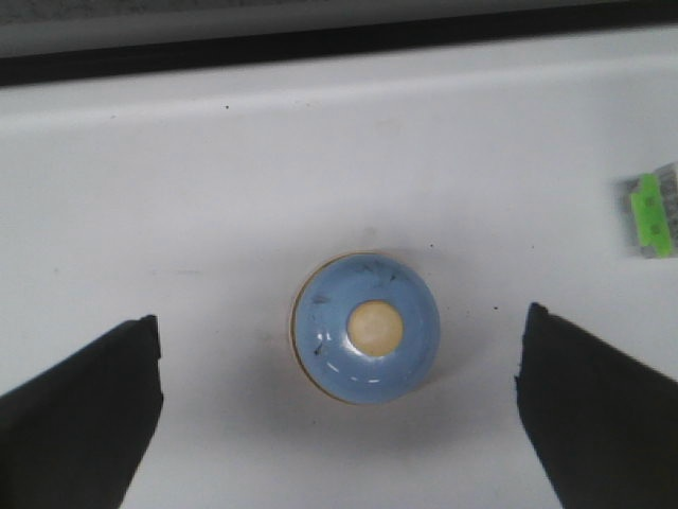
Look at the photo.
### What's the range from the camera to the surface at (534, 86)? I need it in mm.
261 millimeters.

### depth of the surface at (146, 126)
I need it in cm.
24.2 centimeters.

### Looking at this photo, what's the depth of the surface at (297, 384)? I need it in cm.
22.7 centimeters.

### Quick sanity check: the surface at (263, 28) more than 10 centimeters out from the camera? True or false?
True.

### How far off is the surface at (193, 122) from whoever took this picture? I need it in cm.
24.4 centimeters.

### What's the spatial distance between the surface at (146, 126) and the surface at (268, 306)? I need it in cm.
10.1 centimeters.

